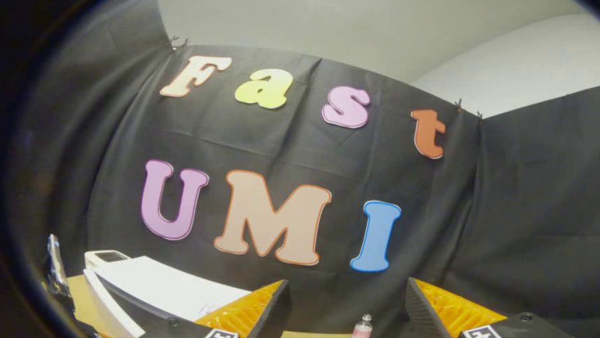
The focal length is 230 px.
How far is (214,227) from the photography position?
70.8 centimetres

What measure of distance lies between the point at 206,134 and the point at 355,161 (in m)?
0.598

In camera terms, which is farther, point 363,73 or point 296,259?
point 363,73

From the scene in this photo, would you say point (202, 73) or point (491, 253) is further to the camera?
point (202, 73)

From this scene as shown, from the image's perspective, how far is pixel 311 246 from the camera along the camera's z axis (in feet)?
2.438

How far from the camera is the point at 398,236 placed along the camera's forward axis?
2.574ft

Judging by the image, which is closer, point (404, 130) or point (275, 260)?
point (275, 260)

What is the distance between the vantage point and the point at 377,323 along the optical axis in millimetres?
684

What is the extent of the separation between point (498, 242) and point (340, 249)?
25.73 inches

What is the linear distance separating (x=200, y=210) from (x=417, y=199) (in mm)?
858

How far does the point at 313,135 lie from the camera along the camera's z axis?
86.4 centimetres

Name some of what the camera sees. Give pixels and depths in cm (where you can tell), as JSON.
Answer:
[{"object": "little pink-and-white bottle", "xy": [360, 333], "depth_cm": 53.0}, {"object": "microwave", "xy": [146, 288]}]

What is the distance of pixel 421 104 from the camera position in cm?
95.2

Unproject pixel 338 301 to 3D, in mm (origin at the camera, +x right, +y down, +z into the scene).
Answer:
(124, 574, 699)

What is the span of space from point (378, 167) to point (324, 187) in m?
0.243

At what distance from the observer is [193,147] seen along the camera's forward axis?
77.8 centimetres

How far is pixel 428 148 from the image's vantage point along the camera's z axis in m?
0.874

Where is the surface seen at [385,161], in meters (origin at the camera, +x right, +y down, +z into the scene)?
(0.347, -0.041, 0.854)
